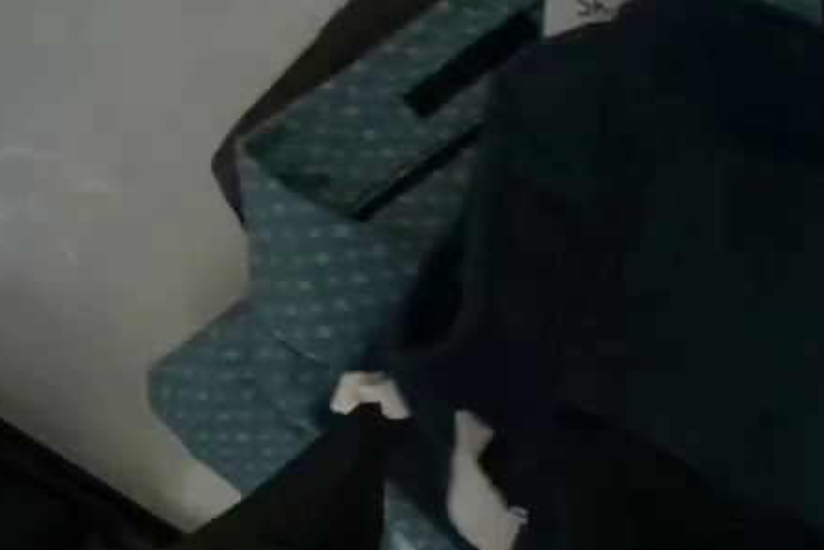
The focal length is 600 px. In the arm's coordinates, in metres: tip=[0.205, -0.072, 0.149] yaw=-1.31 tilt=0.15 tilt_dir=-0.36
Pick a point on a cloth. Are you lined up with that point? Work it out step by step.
Cloth: at (715, 225)
Going straight down, the gripper lands at: (416, 288)
Error right in the picture ≈ 0.087 m
Error up in the picture ≈ 0.032 m
Picture right, in the arm's axes = (cos(yaw), sin(yaw)) = (cos(-1.31), sin(-1.31)) = (0.258, -0.966)
Picture up, in the arm's axes = (-sin(yaw), cos(yaw)) = (0.966, 0.258)
Move = error right · picture right + error up · picture up = 0.087 · (0.258, -0.966) + 0.032 · (0.966, 0.258) = (0.053, -0.076) m
Target = tip + move = (0.205, -0.072) + (0.053, -0.076) = (0.258, -0.148) m
Length of the move = √(0.053² + (-0.076)²) = 0.093 m
Lined up (within 0.02 m)? 0.093 ≥ 0.02, so no
